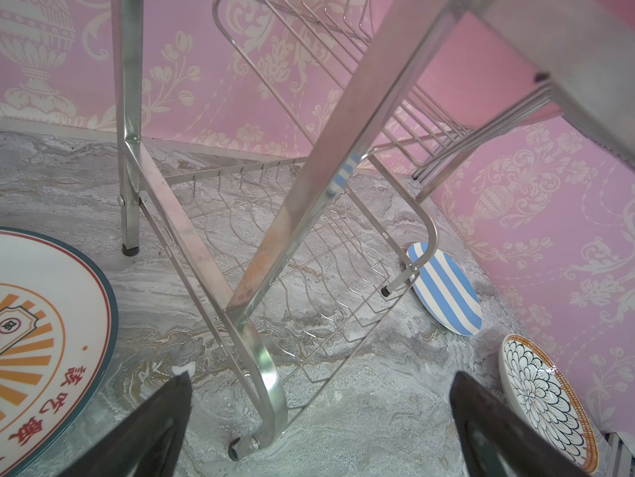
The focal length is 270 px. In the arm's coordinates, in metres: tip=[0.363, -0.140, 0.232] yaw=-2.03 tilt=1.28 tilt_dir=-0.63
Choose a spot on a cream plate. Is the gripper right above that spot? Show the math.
Cream plate: at (28, 299)
Going straight down, the gripper lands at: (200, 459)
Error right in the picture ≈ -0.175 m
Error up in the picture ≈ 0.095 m
Picture right, in the arm's axes = (cos(yaw), sin(yaw)) = (cos(-2.03), sin(-2.03)) = (-0.443, -0.896)
Picture up, in the arm's axes = (-sin(yaw), cos(yaw)) = (0.896, -0.443)
Move = error right · picture right + error up · picture up = -0.175 · (-0.443, -0.896) + 0.095 · (0.896, -0.443) = (0.163, 0.115) m
Goal = tip + move = (0.363, -0.140) + (0.163, 0.115) = (0.526, -0.025) m
Distance to move = √(0.163² + 0.115²) = 0.199 m
Lined up (within 0.02 m)? 0.199 ≥ 0.02, so no
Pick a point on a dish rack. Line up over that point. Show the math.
Dish rack: at (298, 270)
Going straight down, the gripper lands at: (200, 459)
Error right in the picture ≈ 0.081 m
Error up in the picture ≈ 0.217 m
Picture right, in the arm's axes = (cos(yaw), sin(yaw)) = (cos(-2.03), sin(-2.03)) = (-0.443, -0.896)
Picture up, in the arm's axes = (-sin(yaw), cos(yaw)) = (0.896, -0.443)
Move = error right · picture right + error up · picture up = 0.081 · (-0.443, -0.896) + 0.217 · (0.896, -0.443) = (0.159, -0.169) m
Goal = tip + move = (0.363, -0.140) + (0.159, -0.169) = (0.522, -0.309) m
Distance to move = √(0.159² + (-0.169)²) = 0.232 m
Lined up before moving (within 0.02 m)? 0.232 ≥ 0.02, so no
